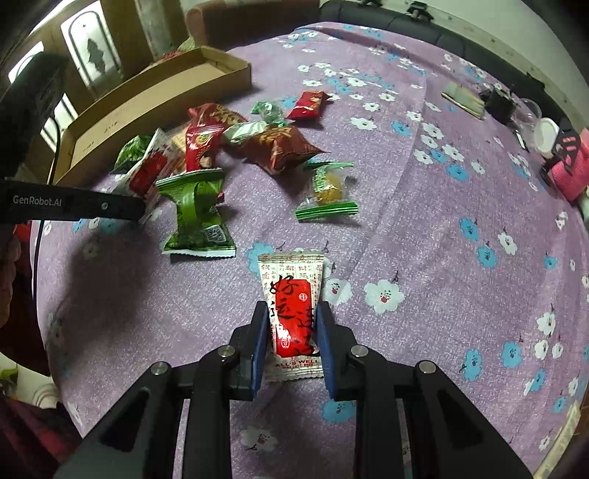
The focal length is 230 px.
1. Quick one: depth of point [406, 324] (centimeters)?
12.1 cm
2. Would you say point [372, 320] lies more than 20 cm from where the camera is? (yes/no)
no
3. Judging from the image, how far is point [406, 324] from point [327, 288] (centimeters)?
5.6 cm
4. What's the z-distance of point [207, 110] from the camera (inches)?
6.5 in
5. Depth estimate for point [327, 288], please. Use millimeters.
133 mm
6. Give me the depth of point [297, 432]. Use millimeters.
97 mm
